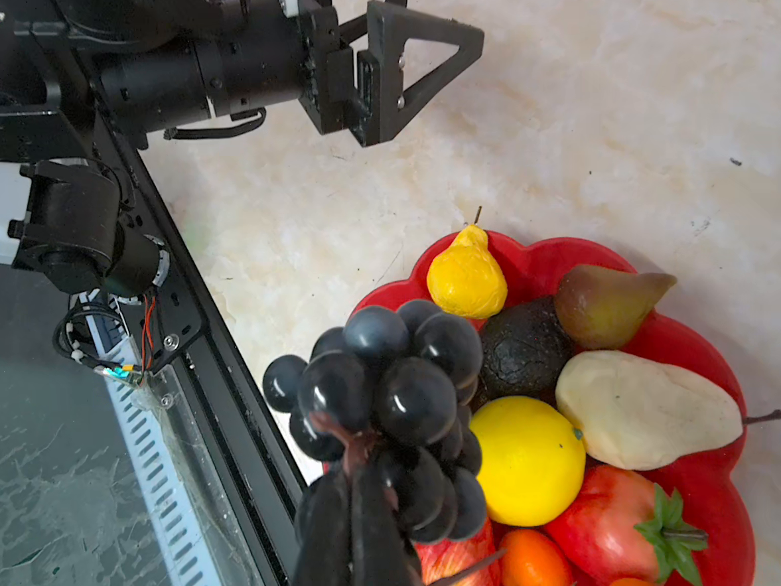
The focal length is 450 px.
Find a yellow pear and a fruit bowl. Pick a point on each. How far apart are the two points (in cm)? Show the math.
Yellow pear: at (464, 279), depth ≈ 30.4 cm
Fruit bowl: at (723, 480), depth ≈ 24.6 cm
Gap in the image plane ≈ 16.3 cm
Depth gap = 30.4 − 24.6 = 5.8 cm
Straight-line distance = √(gap in the image plane² + depth gap²) = √(16.3² + 5.8²) = 17.3 cm
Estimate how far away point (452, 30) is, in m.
0.241
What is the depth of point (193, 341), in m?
0.434
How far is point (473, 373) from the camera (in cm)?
10.8
